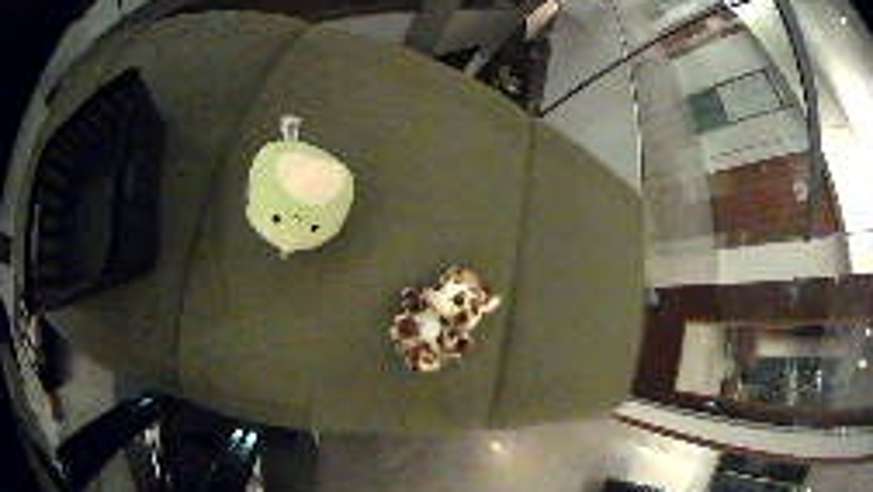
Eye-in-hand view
Depth estimate for the brown-and-white spotted giraffe plush, please. Answer in m.
0.370
Depth estimate for the round pale-green plush toy, please. Answer in m.
0.239
Wider than 0.2m? I mean the brown-and-white spotted giraffe plush. Reply YES or NO.
NO
